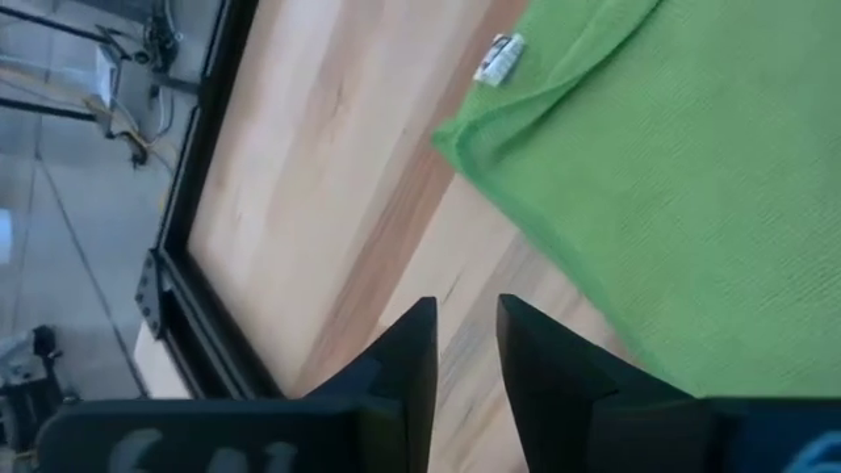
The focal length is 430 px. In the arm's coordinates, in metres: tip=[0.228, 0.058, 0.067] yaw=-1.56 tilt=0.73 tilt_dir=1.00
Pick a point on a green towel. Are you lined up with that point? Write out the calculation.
Green towel: at (649, 145)
Going straight down, the gripper lands at: (570, 291)
Offset right in the picture ≈ 0.031 m
Offset up in the picture ≈ 0.057 m
Picture right, in the arm's axes = (cos(yaw), sin(yaw)) = (cos(-1.56), sin(-1.56)) = (0.011, -1.000)
Picture up, in the arm's axes = (-sin(yaw), cos(yaw)) = (1.000, 0.011)
Move = offset right × picture right + offset up × picture up = 0.031 × (0.011, -1.000) + 0.057 × (1.000, 0.011) = (0.057, -0.030) m
Goal = tip + move = (0.228, 0.058) + (0.057, -0.030) = (0.285, 0.028) m
Length of the move = √(0.057² + (-0.030)²) = 0.064 m
Lined up (within 0.02 m)? 0.064 ≥ 0.02, so no
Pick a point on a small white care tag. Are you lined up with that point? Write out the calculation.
Small white care tag: at (506, 47)
Going straight down, the gripper lands at: (570, 291)
Offset right in the picture ≈ -0.025 m
Offset up in the picture ≈ 0.107 m
Picture right, in the arm's axes = (cos(yaw), sin(yaw)) = (cos(-1.56), sin(-1.56)) = (0.011, -1.000)
Picture up, in the arm's axes = (-sin(yaw), cos(yaw)) = (1.000, 0.011)
Move = offset right × picture right + offset up × picture up = -0.025 × (0.011, -1.000) + 0.107 × (1.000, 0.011) = (0.107, 0.026) m
Goal = tip + move = (0.228, 0.058) + (0.107, 0.026) = (0.335, 0.084) m
Length of the move = √(0.107² + 0.026²) = 0.110 m
Lined up (within 0.02 m)? 0.110 ≥ 0.02, so no
